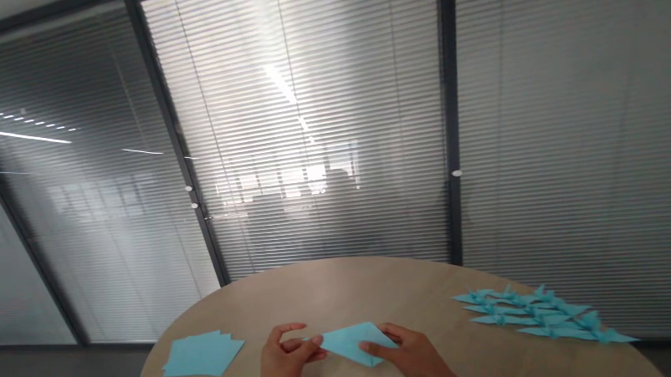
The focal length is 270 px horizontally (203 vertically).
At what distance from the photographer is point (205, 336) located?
47.2cm

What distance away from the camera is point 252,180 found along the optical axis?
3.815ft

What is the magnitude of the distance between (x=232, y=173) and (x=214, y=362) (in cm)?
99.1

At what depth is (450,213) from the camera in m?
1.235

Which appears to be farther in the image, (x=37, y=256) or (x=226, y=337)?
(x=37, y=256)

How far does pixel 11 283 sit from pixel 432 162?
115.28 inches

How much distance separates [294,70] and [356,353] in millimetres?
1237

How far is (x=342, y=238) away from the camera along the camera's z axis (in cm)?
133.9

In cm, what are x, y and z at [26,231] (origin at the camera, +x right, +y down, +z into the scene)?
(-186.7, 31.3, 127.9)

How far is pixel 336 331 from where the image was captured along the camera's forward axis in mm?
352

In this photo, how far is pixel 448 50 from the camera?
1.113 meters

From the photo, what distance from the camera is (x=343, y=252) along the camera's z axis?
1318 mm

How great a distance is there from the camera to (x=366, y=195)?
1.222 meters

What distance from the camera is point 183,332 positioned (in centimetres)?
49.4

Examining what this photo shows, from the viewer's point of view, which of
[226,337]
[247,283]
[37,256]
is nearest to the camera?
[226,337]

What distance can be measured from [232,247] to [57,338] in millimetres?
1767

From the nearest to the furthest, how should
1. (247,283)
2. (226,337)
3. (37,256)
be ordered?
1. (226,337)
2. (247,283)
3. (37,256)

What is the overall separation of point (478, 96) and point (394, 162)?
1.298ft

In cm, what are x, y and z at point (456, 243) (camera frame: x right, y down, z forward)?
(51.5, 32.4, 123.2)

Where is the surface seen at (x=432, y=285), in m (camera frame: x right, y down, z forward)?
(0.241, 0.323, 0.677)

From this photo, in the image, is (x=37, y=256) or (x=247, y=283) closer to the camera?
(x=247, y=283)

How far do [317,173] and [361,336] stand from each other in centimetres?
91.7
